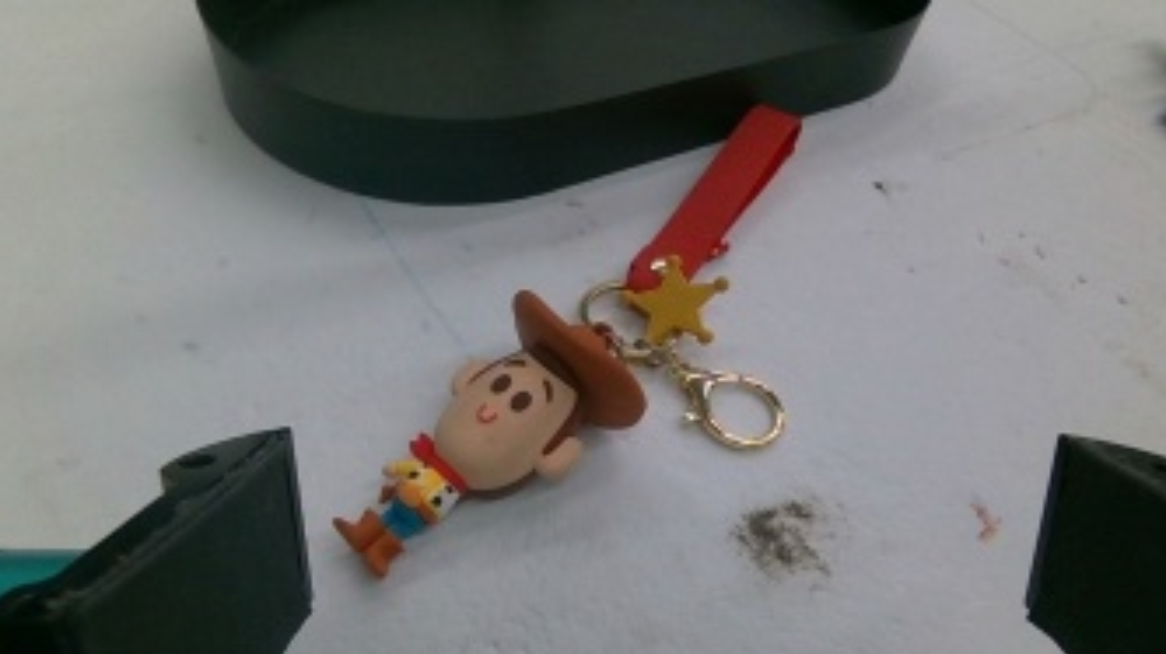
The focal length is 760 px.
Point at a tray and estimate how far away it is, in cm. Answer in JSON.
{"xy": [533, 64], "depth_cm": 29.2}
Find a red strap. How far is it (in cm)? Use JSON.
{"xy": [754, 152], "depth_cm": 25.5}
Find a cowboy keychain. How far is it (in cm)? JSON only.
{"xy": [561, 386], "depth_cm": 17.1}
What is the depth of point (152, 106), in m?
0.25
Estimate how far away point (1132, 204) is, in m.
0.29
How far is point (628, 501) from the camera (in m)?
0.18
